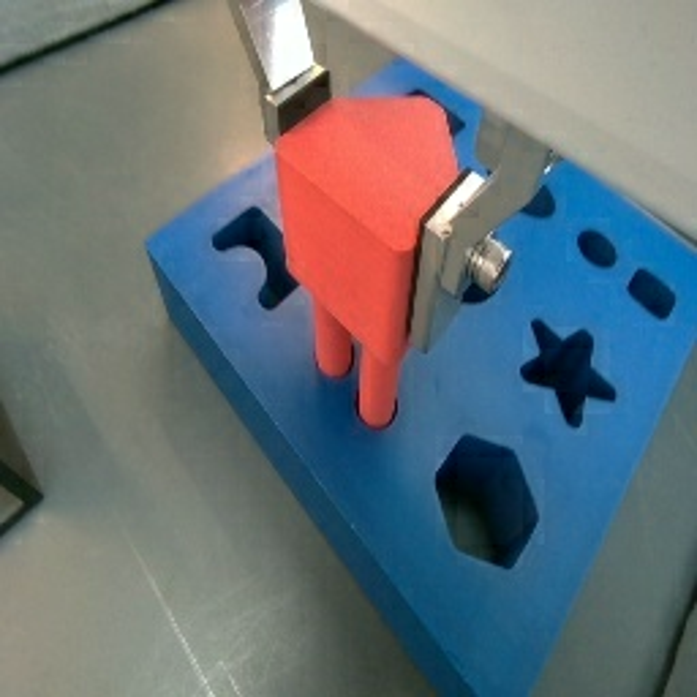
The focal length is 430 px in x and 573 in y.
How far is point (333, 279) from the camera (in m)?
0.137
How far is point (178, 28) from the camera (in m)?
0.397
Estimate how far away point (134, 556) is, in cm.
20.5
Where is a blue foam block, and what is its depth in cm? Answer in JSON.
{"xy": [472, 622], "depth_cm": 15.7}
